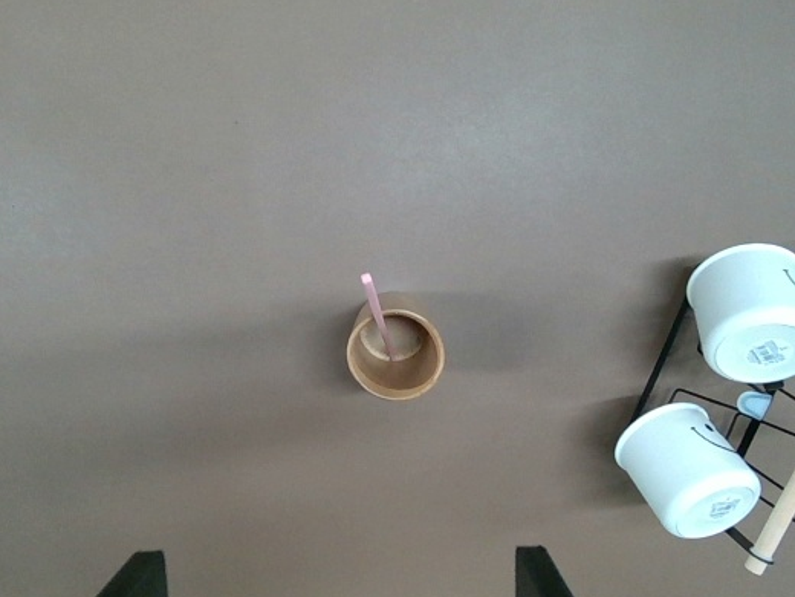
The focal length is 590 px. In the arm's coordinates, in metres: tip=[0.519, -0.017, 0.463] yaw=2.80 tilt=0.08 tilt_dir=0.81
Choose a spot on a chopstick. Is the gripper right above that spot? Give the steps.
Chopstick: pixel (376, 309)
Where the gripper would land: (379, 328)
Offset right in the image: about -0.003 m
Offset up in the image: about 0.016 m
Image right, in the arm's axes = (cos(yaw), sin(yaw)) = (cos(2.80), sin(2.80)) = (-0.942, 0.335)
Image up, in the arm's axes = (-sin(yaw), cos(yaw)) = (-0.335, -0.942)
Move = offset right * image right + offset up * image up = -0.003 * (-0.942, 0.335) + 0.016 * (-0.335, -0.942) = (-0.003, -0.016) m
Goal = tip + move = (0.519, -0.017) + (-0.003, -0.016) = (0.516, -0.033) m
Distance to move = sqrt((-0.003)^2 + (-0.016)^2) = 0.016 m
Lined up (within 0.02 m)? 0.016 < 0.02, so yes
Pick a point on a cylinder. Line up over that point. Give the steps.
Cylinder: pixel (396, 354)
Where the gripper would land: (379, 328)
Offset right in the image: about 0.015 m
Offset up in the image: about -0.038 m
Image right, in the arm's axes = (cos(yaw), sin(yaw)) = (cos(2.80), sin(2.80)) = (-0.942, 0.335)
Image up, in the arm's axes = (-sin(yaw), cos(yaw)) = (-0.335, -0.942)
Move = offset right * image right + offset up * image up = 0.015 * (-0.942, 0.335) + (-0.038) * (-0.335, -0.942) = (-0.001, 0.041) m
Goal = tip + move = (0.519, -0.017) + (-0.001, 0.041) = (0.518, 0.024) m
Distance to move = sqrt((-0.001)^2 + 0.041^2) = 0.041 m
Lined up to begin with (within 0.02 m)? 0.041 >= 0.02, so no
